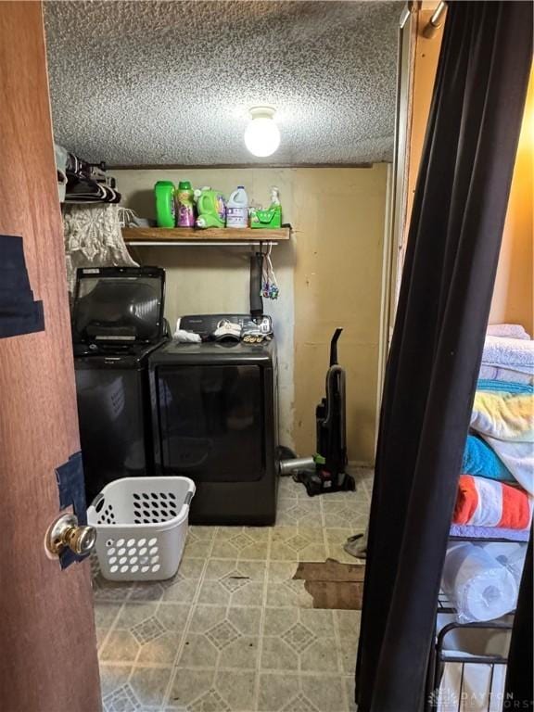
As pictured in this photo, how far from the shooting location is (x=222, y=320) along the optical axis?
9.13ft

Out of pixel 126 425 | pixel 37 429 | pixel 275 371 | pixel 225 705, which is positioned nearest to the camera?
pixel 37 429

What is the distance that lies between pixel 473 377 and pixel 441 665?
773 mm

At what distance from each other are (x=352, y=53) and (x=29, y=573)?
5.48ft

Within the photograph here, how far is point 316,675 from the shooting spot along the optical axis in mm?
1507

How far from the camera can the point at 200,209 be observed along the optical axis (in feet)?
8.46

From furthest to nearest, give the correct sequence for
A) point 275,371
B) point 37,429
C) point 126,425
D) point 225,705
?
point 275,371
point 126,425
point 225,705
point 37,429

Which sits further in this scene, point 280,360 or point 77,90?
point 280,360

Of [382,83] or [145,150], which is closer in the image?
[382,83]

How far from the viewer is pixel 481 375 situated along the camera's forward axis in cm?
104

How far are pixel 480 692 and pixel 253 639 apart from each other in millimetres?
887

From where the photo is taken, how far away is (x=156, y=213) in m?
2.83

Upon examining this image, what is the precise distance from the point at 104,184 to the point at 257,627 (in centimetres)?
247

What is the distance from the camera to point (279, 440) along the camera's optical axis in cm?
312

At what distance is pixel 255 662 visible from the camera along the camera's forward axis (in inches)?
61.5

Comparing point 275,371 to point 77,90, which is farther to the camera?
point 275,371

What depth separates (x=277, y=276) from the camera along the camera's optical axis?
2.92 m

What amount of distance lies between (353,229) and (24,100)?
2426 mm

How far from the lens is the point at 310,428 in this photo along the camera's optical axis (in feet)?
10.2

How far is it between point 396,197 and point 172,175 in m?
1.96

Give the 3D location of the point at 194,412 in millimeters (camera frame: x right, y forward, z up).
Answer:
(-402, 2303, -310)

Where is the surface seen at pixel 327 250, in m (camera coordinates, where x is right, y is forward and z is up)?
(0.42, 2.88, 0.73)

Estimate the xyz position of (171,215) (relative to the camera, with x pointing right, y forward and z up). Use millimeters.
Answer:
(-592, 2594, 875)
